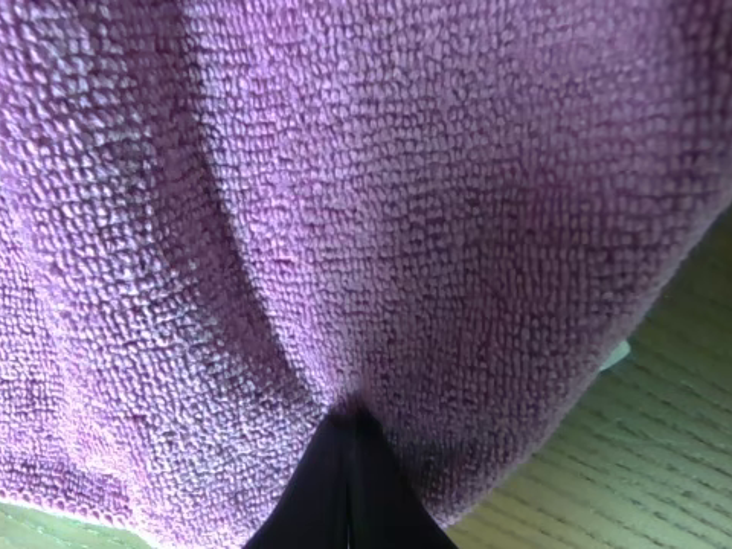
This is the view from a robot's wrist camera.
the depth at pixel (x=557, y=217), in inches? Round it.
3 in
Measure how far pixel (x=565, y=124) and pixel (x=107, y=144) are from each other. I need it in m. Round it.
0.07 m
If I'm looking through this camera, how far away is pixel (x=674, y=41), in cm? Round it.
6 cm
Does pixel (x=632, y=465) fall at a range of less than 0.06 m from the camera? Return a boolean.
false
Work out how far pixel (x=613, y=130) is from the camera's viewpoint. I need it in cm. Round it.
7 cm
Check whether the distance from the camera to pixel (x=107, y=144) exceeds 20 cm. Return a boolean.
false
